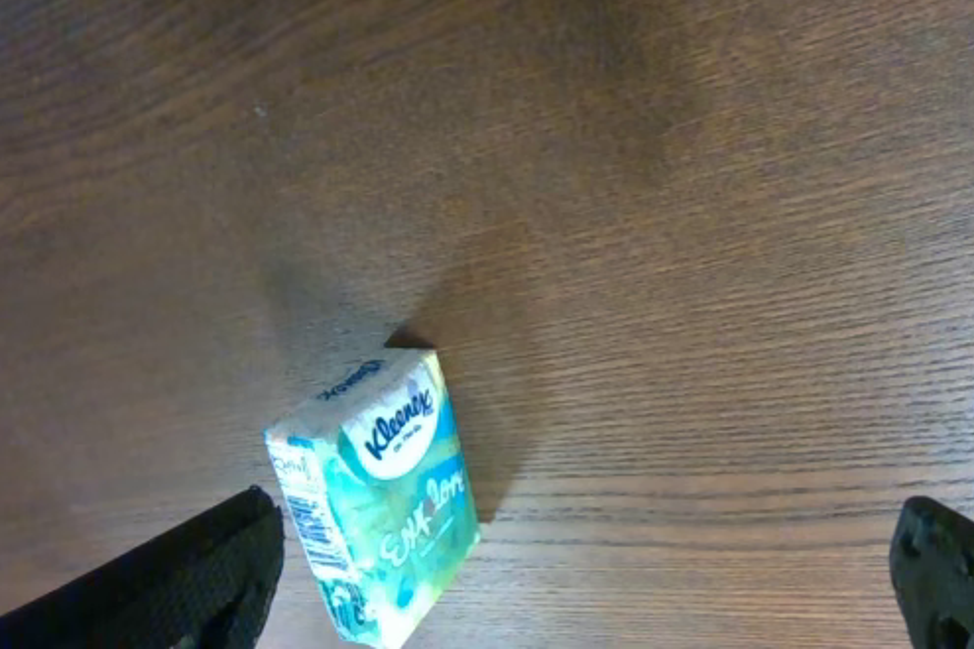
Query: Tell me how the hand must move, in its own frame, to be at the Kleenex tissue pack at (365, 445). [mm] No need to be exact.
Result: Move 60 mm to the left, 38 mm down and 68 mm forward.
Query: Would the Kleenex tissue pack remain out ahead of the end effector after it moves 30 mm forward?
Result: yes
